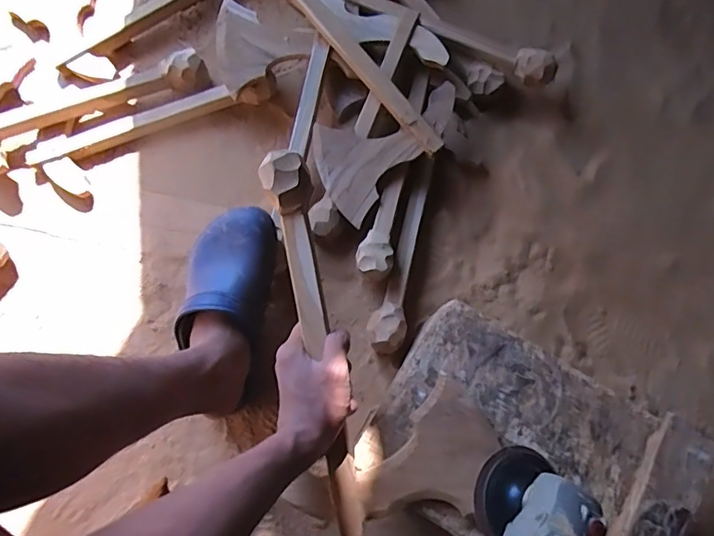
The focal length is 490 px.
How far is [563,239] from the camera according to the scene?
0.739 m

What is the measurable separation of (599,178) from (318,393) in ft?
1.912

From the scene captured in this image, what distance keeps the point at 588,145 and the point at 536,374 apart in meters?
0.434

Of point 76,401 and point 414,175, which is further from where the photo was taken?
point 414,175

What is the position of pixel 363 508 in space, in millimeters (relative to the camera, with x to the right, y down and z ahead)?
(6, 235, 486)

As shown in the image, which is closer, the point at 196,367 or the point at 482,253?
the point at 196,367

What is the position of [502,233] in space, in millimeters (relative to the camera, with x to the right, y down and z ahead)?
(225, -54, 745)

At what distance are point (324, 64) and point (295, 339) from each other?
438 millimetres

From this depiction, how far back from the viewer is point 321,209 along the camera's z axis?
0.689m

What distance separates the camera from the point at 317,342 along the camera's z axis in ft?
1.597

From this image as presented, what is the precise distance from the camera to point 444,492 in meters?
0.480

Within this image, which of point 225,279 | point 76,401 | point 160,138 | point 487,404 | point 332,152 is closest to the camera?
point 76,401

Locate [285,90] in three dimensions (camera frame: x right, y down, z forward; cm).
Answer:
(-11.7, -29.0, 80.0)

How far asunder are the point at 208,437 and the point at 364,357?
9.26 inches

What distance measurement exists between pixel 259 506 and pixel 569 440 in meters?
0.327

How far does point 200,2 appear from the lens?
80.9 cm

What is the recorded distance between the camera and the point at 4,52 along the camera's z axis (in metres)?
0.791

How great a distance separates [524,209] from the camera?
751mm

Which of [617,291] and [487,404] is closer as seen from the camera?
[487,404]

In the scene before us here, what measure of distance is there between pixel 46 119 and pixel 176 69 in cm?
21.1

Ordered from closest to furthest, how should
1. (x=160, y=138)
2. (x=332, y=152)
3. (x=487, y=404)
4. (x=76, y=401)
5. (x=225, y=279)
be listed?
(x=76, y=401) < (x=487, y=404) < (x=225, y=279) < (x=332, y=152) < (x=160, y=138)

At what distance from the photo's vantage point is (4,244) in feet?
2.329

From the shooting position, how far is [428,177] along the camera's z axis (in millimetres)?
731
